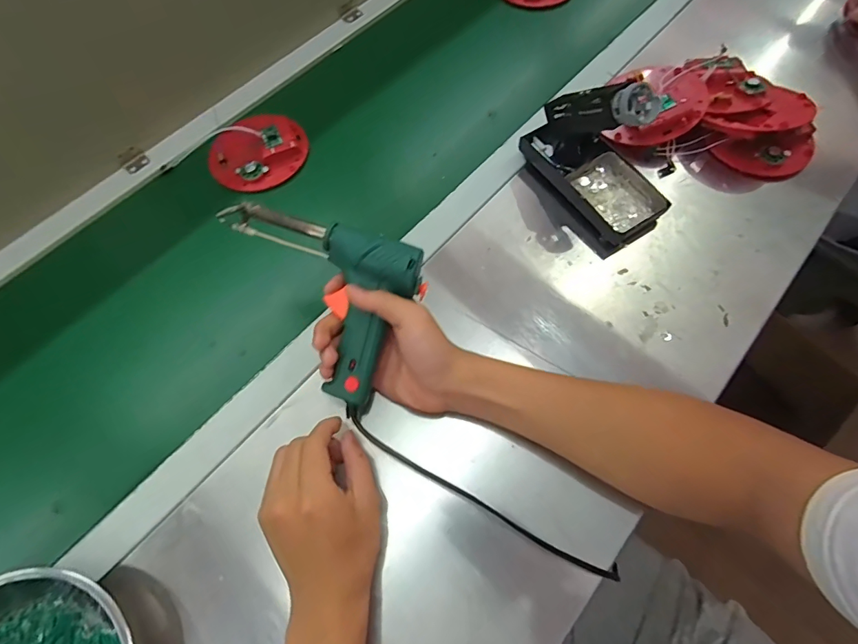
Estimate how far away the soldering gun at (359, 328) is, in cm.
39.0
